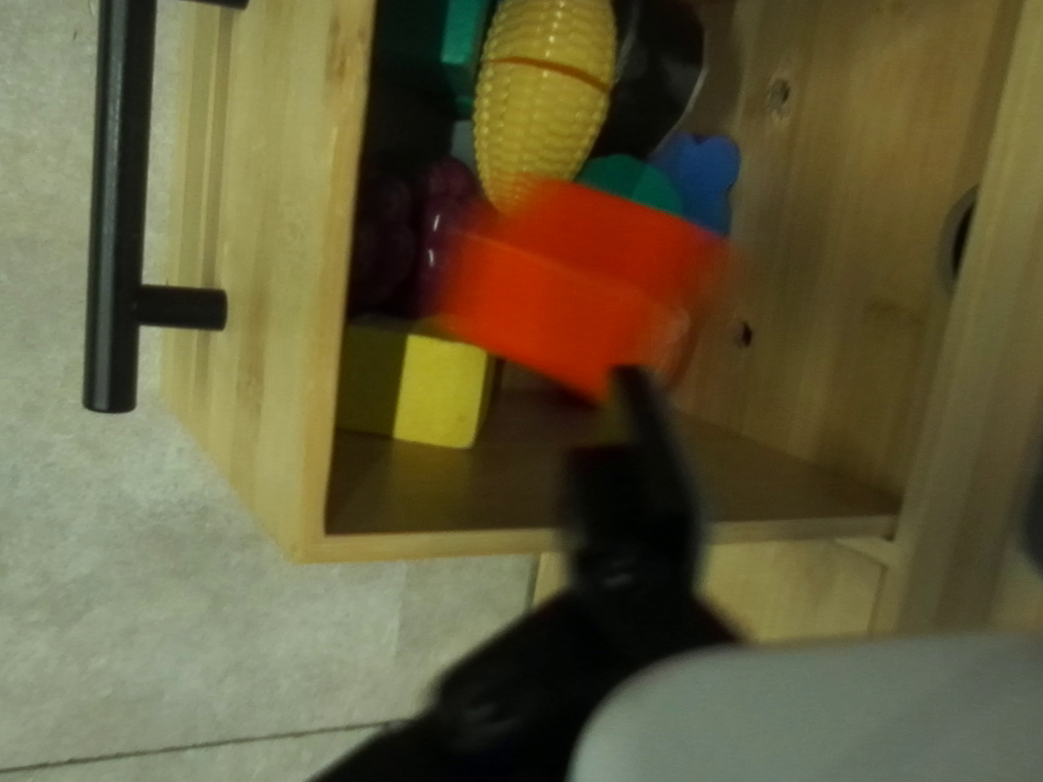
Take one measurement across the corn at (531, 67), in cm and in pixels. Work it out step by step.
Physical span ≈ 3.8 cm
Edges: (482, 57), (614, 84)
Span in pixels = √((614 − 482)² + (84 − 57)²) = 135 px
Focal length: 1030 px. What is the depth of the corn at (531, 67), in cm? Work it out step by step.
Depth = focal length × physical span / span in pixels = 1030 × 3.8 / 135 = 29.0 cm
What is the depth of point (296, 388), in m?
0.202
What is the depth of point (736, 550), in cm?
31.9
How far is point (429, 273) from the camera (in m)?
0.291
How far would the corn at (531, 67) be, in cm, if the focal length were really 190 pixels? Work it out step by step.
Depth = focal length × physical span / span in pixels = 190 × 3.8 / 135 = 5.3 cm
